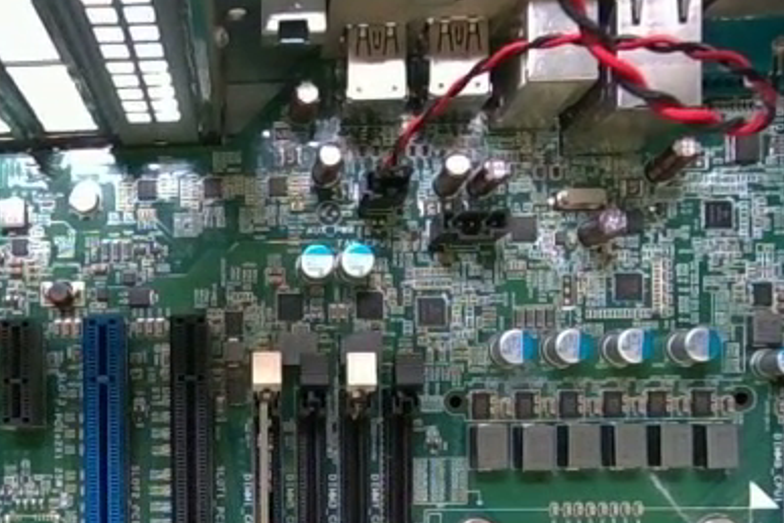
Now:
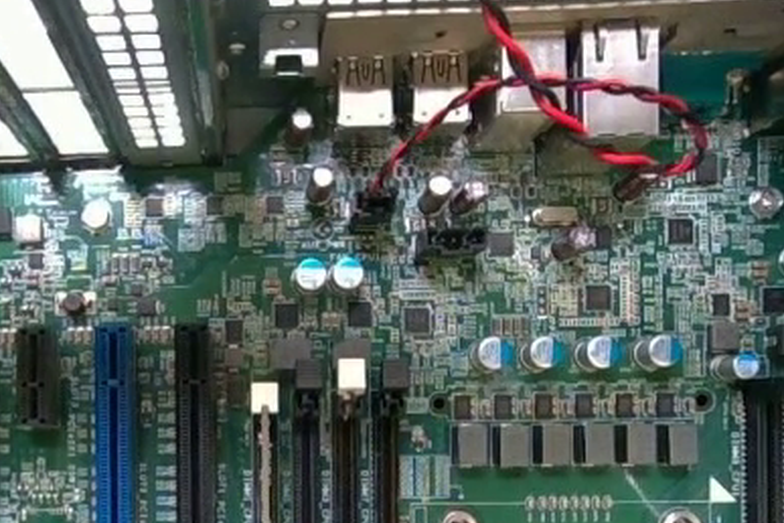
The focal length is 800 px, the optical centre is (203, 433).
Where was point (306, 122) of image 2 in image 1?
[312, 96]
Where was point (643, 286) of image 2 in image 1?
[677, 275]
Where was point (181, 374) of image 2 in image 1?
[176, 369]
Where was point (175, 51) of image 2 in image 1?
[167, 7]
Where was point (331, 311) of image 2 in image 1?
[338, 301]
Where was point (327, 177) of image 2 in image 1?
[334, 156]
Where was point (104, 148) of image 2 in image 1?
[93, 126]
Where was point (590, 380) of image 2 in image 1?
[620, 376]
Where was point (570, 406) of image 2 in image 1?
[597, 404]
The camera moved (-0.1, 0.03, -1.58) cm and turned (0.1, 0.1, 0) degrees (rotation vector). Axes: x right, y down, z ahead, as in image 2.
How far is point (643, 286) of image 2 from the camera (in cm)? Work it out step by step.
Match in image 1: (677, 275)
Lens distortion: small
Without the rotation = (677, 275) rotated by (-0.1, -0.1, 0) degrees = (675, 277)
Parallax in x = 675 - 643 = 32 px
Pixels from centre = 675 - 203 = 472 px
Depth = (focal length * move right - pixels from centre * move ahead) / parallax = (800 * (-0.1) - 472 * (-1.58)) / 32 = (-80 - (-745.76)) / 32 = 665.76 / 32 = 20.8 cm
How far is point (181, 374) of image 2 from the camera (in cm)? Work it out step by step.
Match in image 1: (176, 369)
Lens distortion: small
Without the rotation = (176, 369) rotated by (-0.1, -0.1, 0) degrees = (175, 370)
Parallax in x = 175 - 181 = -6 px, too small to triangulate
Depth by eye ≈ 20.0 cm
